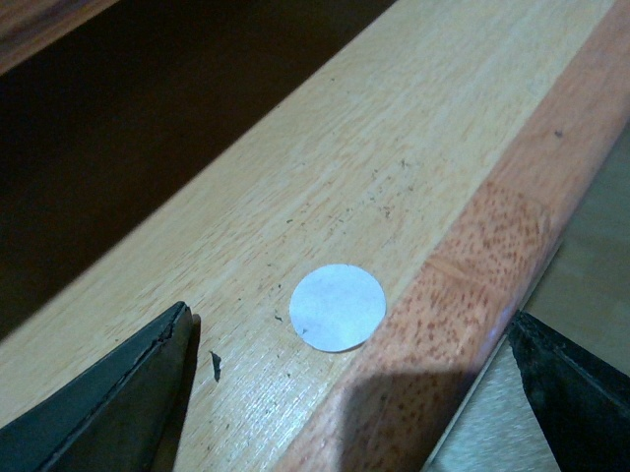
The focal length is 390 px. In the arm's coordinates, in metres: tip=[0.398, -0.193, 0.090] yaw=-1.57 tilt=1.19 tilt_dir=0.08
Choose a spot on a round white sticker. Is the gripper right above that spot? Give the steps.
Round white sticker: pixel (337, 308)
Going straight down, the gripper lands at: (348, 324)
Error right in the image ≈ -0.003 m
Error up in the image ≈ 0.003 m
Image right, in the arm's axes = (cos(yaw), sin(yaw)) = (cos(-1.57), sin(-1.57)) = (0.001, -1.000)
Image up, in the arm's axes = (-sin(yaw), cos(yaw)) = (1.000, 0.001)
Move = error right · image right + error up · image up = -0.003 · (0.001, -1.000) + 0.003 · (1.000, 0.001) = (0.003, 0.003) m
New position = tip + move = (0.398, -0.193) + (0.003, 0.003) = (0.401, -0.190) m
Length of the move = √(0.003² + 0.003²) = 0.004 m
Lined up (within 0.02 m)? 0.004 < 0.02, so yes
